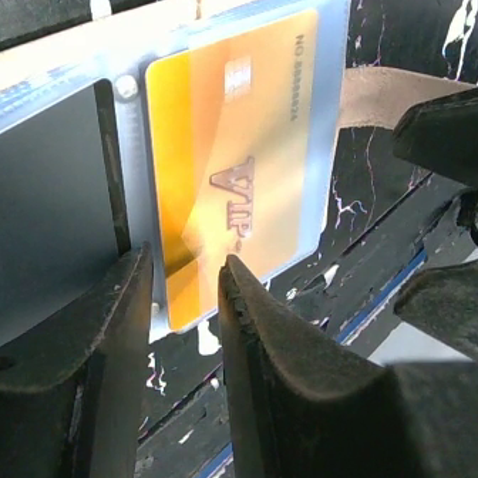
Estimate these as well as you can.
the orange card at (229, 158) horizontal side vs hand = right
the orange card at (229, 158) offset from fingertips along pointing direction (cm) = 2
